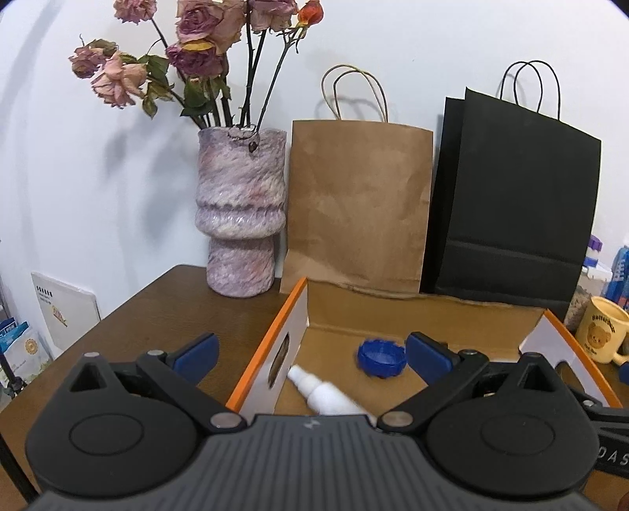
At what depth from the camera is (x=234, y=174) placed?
34.9cm

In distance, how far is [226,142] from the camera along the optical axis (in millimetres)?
335

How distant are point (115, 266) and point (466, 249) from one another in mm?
730

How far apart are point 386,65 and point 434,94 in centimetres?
9.0

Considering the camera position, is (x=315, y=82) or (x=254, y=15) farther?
(x=315, y=82)

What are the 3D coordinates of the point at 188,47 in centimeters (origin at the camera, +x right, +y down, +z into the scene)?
(-12.7, -22.0, 22.0)

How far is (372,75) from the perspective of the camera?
359 millimetres

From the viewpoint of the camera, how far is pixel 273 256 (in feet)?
1.578

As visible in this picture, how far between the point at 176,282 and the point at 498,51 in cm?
68.4

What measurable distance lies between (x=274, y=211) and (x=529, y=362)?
1.192ft

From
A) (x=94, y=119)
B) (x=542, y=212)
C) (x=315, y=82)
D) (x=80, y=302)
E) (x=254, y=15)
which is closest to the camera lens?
(x=254, y=15)

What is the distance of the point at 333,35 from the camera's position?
0.370m

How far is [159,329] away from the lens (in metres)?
0.331

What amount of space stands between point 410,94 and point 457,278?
28.8 centimetres

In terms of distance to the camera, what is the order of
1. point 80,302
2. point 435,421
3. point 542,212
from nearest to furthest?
point 435,421, point 542,212, point 80,302

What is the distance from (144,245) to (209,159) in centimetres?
33.1

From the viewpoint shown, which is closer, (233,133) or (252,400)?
(252,400)

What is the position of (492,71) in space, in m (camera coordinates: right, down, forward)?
(0.299, -0.318, 0.343)

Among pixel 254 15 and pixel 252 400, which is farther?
pixel 254 15

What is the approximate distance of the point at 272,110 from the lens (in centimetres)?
43.2

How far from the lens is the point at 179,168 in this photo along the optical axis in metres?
0.492

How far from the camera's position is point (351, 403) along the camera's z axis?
22.0cm

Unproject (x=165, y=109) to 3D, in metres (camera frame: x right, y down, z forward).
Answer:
(-0.283, -0.294, 0.455)
